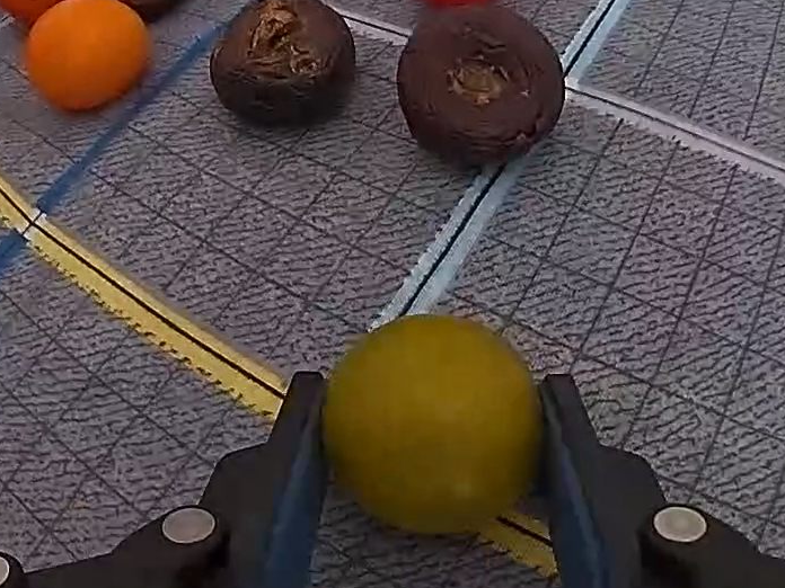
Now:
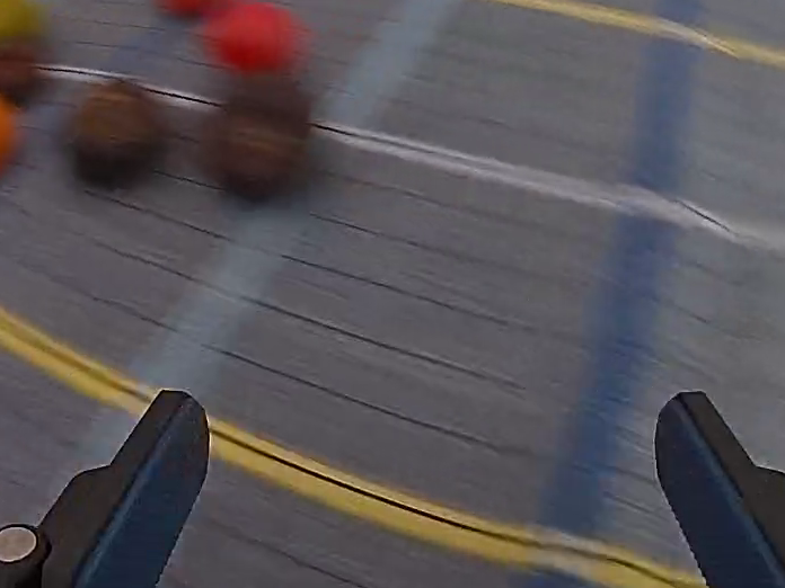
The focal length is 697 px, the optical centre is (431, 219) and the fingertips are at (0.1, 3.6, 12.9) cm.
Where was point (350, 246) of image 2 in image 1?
[573, 232]
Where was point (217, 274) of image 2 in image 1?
[405, 252]
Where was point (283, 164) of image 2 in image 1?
[503, 121]
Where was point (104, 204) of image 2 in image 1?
[261, 148]
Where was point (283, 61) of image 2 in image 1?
out of view
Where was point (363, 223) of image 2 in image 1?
[588, 204]
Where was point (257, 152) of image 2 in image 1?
[472, 104]
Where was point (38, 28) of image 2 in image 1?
out of view
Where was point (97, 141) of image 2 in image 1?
[256, 67]
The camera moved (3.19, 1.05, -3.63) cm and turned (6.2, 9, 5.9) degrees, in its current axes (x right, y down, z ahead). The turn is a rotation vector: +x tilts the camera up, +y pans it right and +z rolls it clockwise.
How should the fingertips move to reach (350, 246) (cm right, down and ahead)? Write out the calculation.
Same point in image 1: (573, 232)
Lens distortion: small
Corrected for the turn = (573, 232) rotated by (-6.2, -9, -5.9) degrees = (467, 298)
Disparity in x = 467 - 350 = 117 px
Pixels from centre = 467 - 431 = 36 px
Depth = (focal length * move right - pixels from centre * move ahead) / disparity = (697 * 3.19 - 36 * (-3.63)) / 117 = (2223.43 - (-130.68)) / 117 = 2354.11 / 117 = 20.1 cm
Right of the camera = (x - centre x) * depth / focal length = (350 - 431) * 20.1 / 697 = -2.3 cm
Down from the camera = (y - centre y) * depth / focal length = (246 - 219) * 20.1 / 697 = 0.8 cm
Offset = (right, down, depth) - fingertips = (-2.3, 0.8, 20.1) - (0.1, 3.6, 12.9) = (-2.4, -2.8, 7.2) cm
Is that point where the fingertips would close? no
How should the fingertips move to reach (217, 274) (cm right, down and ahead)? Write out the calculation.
Same point in image 1: (405, 252)
Lens distortion: too large to triangulate
Estimated depth ~ 18.9 cm
Right of the camera ~ -6.0 cm
Down from the camera ~ 1.5 cm
Offset = (right, down, depth) - fingertips = (-6.0, 1.5, 18.9) - (0.1, 3.6, 12.9) = (-6.1, -2.1, 6.0) cm
Is that point where the fingertips would close? no
